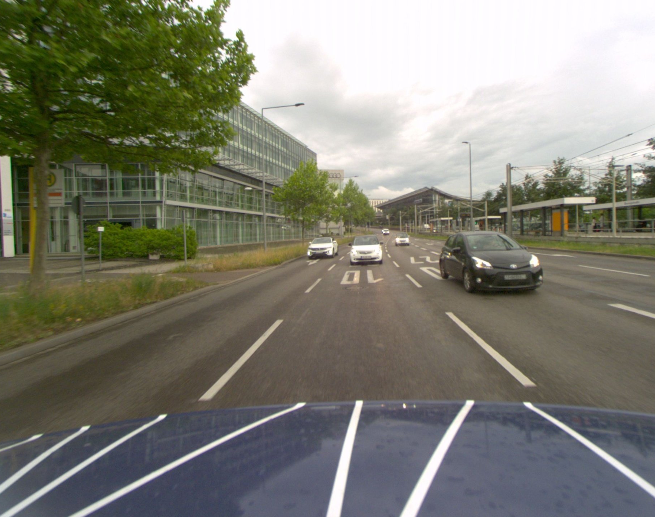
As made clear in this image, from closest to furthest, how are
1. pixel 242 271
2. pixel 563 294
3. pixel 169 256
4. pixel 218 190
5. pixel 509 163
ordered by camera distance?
pixel 563 294
pixel 242 271
pixel 169 256
pixel 509 163
pixel 218 190

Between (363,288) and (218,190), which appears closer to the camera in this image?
(363,288)

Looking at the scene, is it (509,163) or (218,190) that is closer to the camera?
(509,163)

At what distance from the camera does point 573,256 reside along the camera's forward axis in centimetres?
1553

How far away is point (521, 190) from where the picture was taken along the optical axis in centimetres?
6709

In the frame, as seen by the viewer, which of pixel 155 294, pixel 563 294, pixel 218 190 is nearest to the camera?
pixel 563 294

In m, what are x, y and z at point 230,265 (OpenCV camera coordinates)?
(-4.76, 0.32, 17.19)

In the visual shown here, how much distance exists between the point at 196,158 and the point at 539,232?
25581 millimetres

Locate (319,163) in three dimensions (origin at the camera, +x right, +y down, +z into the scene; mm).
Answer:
(-713, -9786, 33428)

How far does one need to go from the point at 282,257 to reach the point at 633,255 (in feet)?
61.3

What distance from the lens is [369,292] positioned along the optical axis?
30.9ft

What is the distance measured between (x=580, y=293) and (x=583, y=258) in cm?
940

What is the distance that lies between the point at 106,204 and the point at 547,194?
67997 mm

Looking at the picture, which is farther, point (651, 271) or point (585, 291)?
point (651, 271)

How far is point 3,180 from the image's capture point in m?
26.1

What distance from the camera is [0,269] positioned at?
756 inches

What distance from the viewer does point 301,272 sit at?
15931 millimetres

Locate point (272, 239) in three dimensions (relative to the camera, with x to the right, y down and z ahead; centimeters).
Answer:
(-859, -321, 5392)

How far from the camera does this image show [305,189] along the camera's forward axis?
1264 inches

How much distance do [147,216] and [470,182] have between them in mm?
34256

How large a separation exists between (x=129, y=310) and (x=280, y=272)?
880 cm

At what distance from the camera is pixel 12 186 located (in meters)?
26.6

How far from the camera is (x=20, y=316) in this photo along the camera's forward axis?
6307mm
